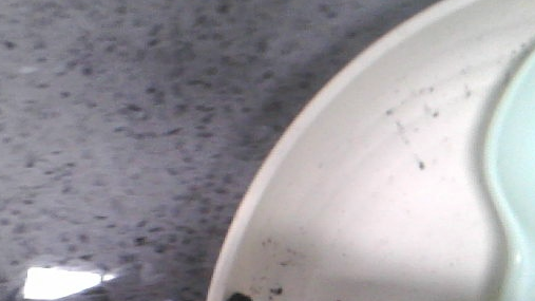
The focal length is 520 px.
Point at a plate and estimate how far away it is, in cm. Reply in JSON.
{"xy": [364, 239], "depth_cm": 13.5}
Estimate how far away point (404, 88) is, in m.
0.127
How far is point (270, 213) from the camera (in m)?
0.131
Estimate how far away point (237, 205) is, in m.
0.134
